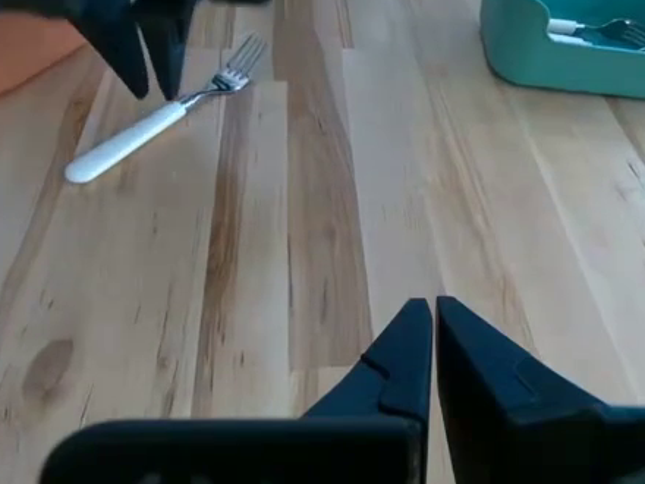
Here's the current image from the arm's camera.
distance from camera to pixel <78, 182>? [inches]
12.1 in
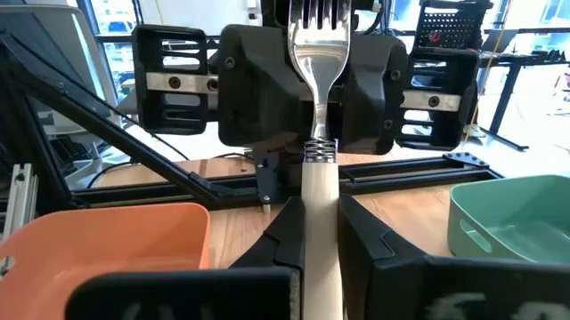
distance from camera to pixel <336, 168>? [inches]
4.2 in
